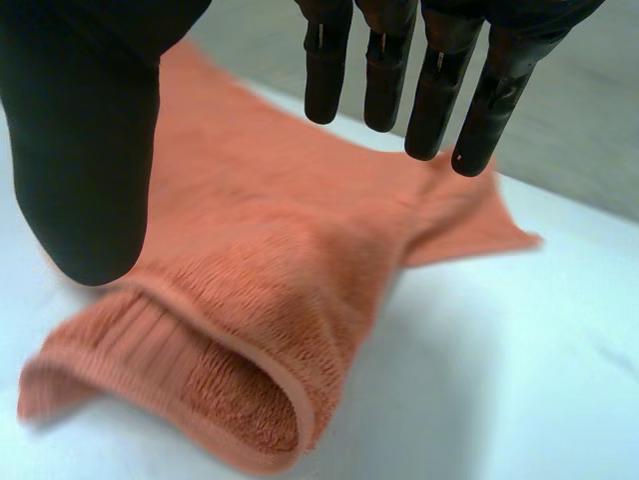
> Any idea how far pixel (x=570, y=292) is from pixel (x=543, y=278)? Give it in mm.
21 mm
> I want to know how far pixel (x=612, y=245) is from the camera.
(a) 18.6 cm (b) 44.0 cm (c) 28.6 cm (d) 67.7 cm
b
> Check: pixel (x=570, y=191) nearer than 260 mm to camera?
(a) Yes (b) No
b
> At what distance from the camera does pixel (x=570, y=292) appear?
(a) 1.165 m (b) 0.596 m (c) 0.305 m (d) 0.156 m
c
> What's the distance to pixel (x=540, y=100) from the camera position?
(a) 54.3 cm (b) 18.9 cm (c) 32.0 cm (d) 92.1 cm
a
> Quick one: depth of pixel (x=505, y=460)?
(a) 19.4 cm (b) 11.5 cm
a
